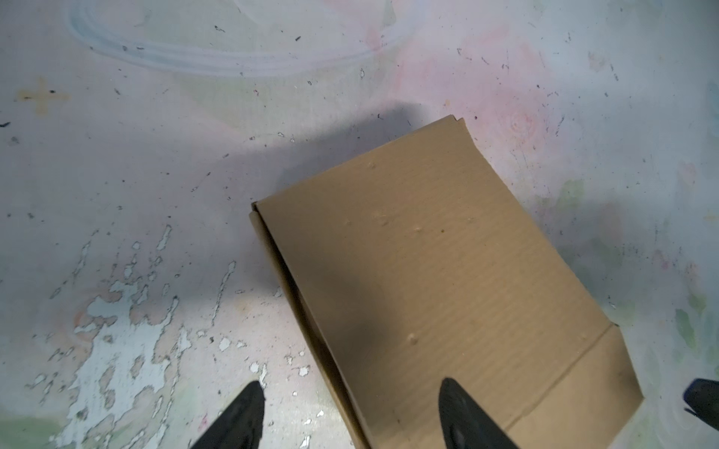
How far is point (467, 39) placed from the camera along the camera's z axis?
25.5 cm

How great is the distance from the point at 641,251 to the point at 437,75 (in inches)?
12.29

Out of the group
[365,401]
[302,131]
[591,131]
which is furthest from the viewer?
[591,131]

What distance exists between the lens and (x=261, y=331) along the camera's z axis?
182mm

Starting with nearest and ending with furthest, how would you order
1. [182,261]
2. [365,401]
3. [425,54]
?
[365,401]
[182,261]
[425,54]

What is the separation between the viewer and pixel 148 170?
0.172 metres

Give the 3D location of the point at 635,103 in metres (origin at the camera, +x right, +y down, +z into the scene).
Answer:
(0.360, -0.168, 0.319)

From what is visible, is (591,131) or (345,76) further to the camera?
(591,131)

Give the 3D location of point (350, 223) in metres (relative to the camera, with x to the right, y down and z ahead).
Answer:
(0.000, -0.011, 0.143)

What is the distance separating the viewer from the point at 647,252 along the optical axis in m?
0.302

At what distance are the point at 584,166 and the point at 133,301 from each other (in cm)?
43.9

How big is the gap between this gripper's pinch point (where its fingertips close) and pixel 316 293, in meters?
0.046

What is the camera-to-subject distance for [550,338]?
0.137m

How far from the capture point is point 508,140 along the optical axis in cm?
25.9

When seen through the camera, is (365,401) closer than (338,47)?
Yes

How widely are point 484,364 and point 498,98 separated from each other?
0.253 metres

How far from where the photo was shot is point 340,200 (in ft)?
0.479

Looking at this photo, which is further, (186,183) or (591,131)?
(591,131)

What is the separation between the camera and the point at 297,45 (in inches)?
8.15

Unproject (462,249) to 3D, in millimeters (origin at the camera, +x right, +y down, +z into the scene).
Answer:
(66, 2, 147)

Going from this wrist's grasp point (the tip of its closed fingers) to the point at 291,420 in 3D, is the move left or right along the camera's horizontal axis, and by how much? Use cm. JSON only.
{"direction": "left", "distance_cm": 4.1}

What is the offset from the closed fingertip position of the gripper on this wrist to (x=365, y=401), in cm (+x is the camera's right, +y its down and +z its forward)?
(0.8, 1.5, 2.0)

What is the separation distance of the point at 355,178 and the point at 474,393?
0.123m

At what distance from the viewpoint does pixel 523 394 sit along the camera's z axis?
12.6 cm

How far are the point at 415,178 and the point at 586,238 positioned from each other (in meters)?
0.250

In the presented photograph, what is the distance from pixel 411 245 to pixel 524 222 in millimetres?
78

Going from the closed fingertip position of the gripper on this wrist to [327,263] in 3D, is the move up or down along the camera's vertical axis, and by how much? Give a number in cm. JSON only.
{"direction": "up", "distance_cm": 4.1}
